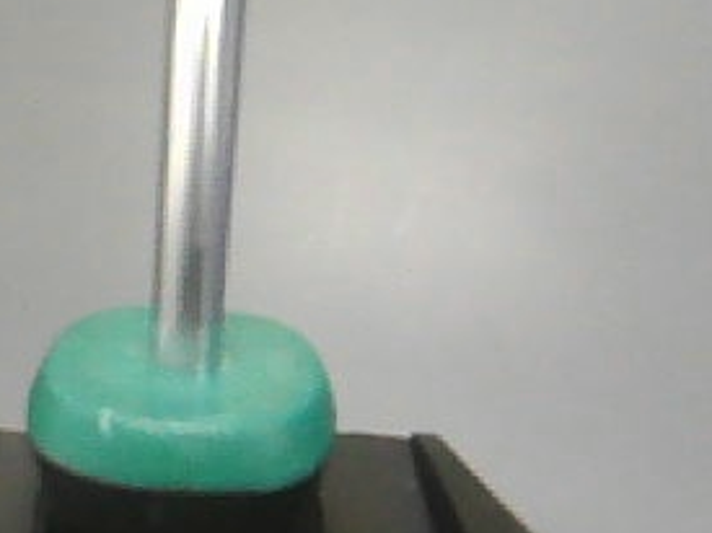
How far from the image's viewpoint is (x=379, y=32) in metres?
1.606

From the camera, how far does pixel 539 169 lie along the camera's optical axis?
150.4 centimetres

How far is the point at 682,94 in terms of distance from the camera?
1584 mm

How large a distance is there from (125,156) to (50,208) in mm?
111

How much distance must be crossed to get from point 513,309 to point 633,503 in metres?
0.230

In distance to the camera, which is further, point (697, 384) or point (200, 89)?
point (697, 384)

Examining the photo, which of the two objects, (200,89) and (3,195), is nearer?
(200,89)

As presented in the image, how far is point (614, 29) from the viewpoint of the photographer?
5.368 ft

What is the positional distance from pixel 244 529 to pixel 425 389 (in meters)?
1.236

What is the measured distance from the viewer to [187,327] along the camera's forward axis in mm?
108

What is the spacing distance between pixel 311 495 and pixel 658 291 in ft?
4.439

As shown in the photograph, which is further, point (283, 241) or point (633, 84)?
point (633, 84)

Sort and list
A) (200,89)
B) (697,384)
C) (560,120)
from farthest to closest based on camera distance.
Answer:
(560,120)
(697,384)
(200,89)

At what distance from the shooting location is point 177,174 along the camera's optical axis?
10.1 cm

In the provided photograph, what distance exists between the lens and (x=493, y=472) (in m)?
1.292

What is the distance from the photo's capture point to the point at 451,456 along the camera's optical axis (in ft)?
0.399

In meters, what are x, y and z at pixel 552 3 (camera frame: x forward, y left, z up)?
(1.655, -0.246, 0.334)

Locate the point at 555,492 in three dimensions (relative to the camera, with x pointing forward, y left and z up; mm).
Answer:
(1287, -187, -216)

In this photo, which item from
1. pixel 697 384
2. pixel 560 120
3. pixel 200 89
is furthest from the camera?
pixel 560 120

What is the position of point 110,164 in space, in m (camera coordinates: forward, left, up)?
(1.463, 0.285, 0.118)

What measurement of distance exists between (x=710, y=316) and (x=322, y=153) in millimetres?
450

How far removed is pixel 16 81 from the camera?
4.994 feet

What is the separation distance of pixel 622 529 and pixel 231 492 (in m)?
1.217
